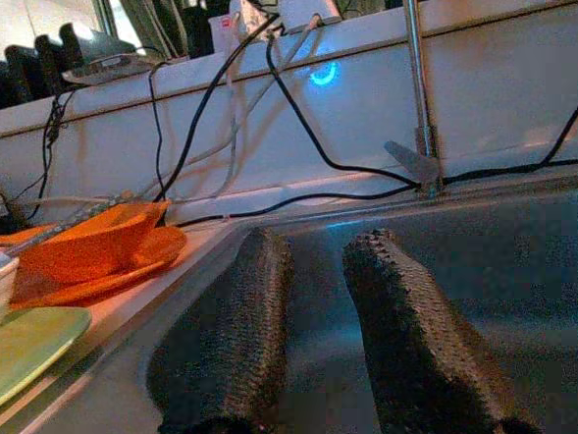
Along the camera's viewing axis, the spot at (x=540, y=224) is 16 inches out.
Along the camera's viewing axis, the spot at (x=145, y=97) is 22 inches out.
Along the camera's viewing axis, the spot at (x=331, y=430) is 14 inches out.
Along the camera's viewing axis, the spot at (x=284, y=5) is 18 inches out.
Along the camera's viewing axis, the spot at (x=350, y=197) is 21 inches out.
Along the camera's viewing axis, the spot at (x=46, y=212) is 26 inches out.
